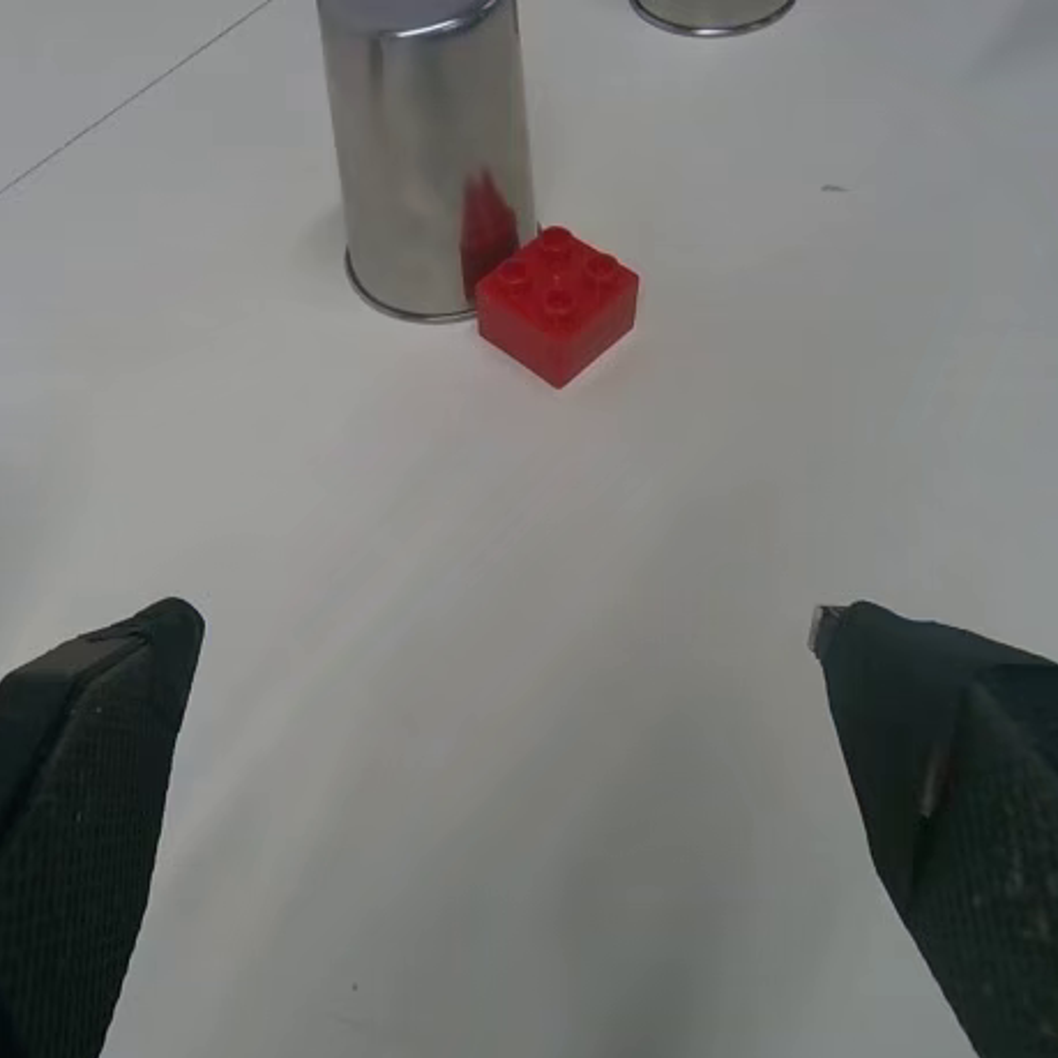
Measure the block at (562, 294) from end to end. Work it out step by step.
Real span ≈ 3.6 cm
Endpoints: (517, 358), (595, 249)
Apparent span = √((595 - 517)² + (358 - 249)²) = 134 px
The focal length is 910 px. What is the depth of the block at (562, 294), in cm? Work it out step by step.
Distance from the camera = focal length × real span / apparent span = 910 × 3.6 / 134 = 24.4 cm
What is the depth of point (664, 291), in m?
0.260
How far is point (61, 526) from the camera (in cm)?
24.2
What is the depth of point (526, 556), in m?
0.224
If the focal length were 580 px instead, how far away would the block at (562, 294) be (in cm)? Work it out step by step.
Distance from the camera = focal length × real span / apparent span = 580 × 3.6 / 134 = 15.6 cm
